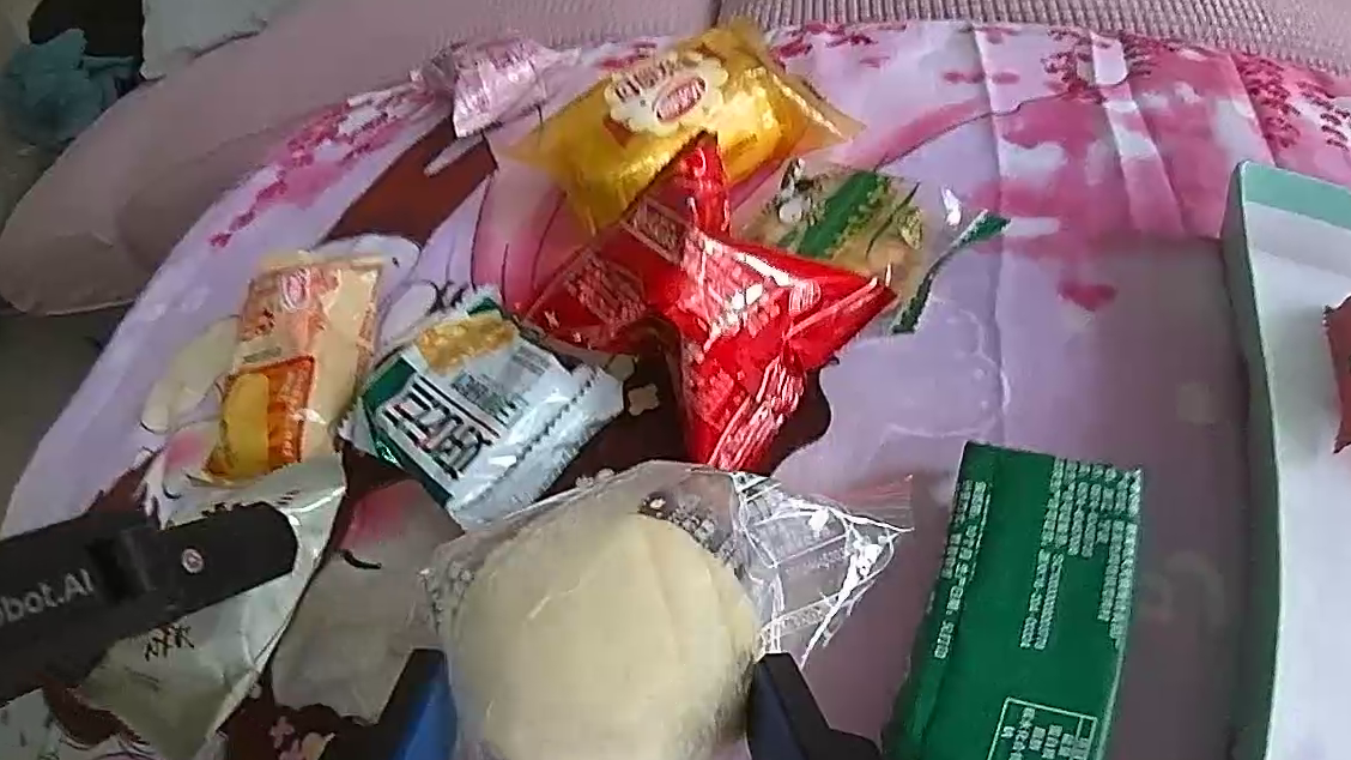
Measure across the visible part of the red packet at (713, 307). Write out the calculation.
True size ≈ 6.4 cm
Endpoints: (613, 223), (805, 385)
Apparent size = √((805 − 613)² + (385 − 223)²) = 251 px
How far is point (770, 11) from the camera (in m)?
0.361
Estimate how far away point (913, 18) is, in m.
0.285
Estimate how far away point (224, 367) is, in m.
0.293
